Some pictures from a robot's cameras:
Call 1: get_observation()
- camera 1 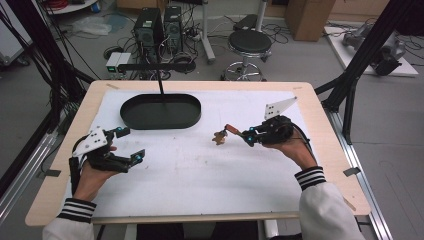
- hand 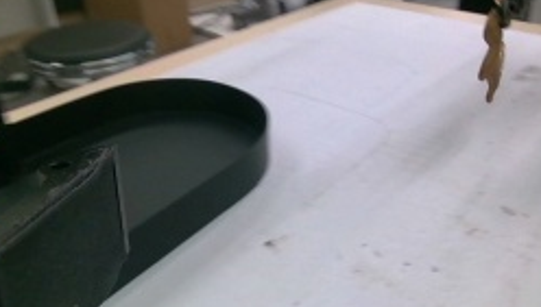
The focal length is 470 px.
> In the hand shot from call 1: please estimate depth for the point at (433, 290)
22.8 cm
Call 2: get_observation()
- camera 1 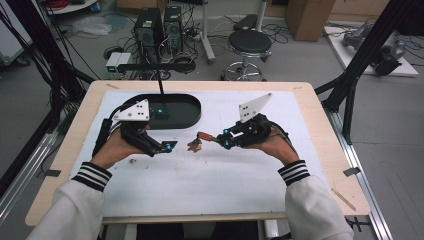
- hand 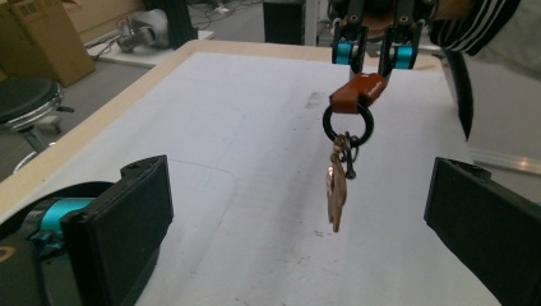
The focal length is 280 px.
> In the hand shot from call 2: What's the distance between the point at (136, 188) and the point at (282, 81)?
46.4 cm
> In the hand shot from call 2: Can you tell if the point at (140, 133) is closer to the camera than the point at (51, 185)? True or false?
False
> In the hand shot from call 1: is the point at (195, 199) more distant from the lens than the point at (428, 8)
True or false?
False
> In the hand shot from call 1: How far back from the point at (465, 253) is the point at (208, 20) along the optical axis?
267.3 cm
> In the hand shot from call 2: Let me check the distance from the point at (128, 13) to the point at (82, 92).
142.1 cm
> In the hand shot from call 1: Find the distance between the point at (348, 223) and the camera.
27.3 cm
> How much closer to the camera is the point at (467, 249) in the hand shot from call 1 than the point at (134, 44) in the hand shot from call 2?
207.0 cm
